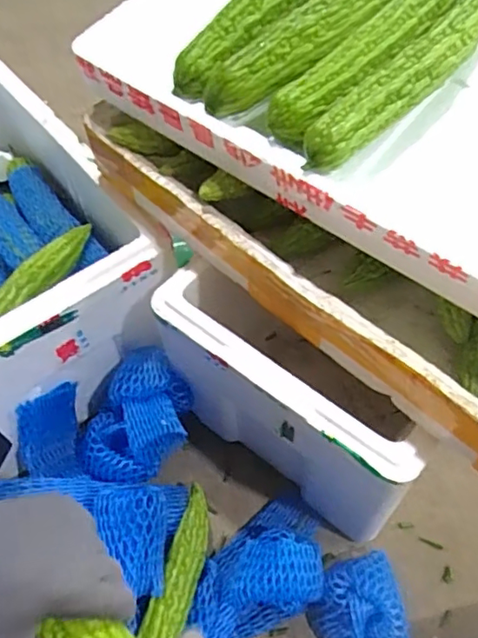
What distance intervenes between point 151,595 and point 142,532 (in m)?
0.066

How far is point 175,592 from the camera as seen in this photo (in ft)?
1.844

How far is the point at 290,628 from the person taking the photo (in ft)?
1.934

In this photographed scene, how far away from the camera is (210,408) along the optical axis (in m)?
0.655

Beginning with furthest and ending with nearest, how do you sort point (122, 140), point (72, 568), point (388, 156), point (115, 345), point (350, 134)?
point (115, 345) → point (122, 140) → point (388, 156) → point (350, 134) → point (72, 568)

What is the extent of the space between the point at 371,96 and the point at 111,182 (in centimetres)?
29.0

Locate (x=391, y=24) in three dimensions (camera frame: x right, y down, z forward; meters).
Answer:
(0.131, -0.253, 0.487)

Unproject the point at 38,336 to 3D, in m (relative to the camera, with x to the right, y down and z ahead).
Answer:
(-0.192, 0.017, 0.560)

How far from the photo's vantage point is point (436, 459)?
669mm

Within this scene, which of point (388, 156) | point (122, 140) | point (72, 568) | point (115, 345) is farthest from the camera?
point (115, 345)

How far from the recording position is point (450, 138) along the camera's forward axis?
0.506 m

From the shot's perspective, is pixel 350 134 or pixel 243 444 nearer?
pixel 350 134

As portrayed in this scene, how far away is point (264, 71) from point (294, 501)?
0.454m

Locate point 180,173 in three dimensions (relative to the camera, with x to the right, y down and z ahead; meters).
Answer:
(-0.056, -0.141, 0.561)

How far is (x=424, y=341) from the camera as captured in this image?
497 mm

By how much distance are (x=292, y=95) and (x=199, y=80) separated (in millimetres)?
91

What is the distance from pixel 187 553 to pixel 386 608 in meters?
0.205

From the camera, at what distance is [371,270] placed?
486 millimetres

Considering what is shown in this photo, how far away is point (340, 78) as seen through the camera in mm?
469

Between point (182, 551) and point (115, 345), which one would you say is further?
point (115, 345)

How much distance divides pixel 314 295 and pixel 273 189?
0.313 feet

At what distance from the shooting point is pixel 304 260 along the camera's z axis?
526 millimetres

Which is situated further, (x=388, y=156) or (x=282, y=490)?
(x=282, y=490)
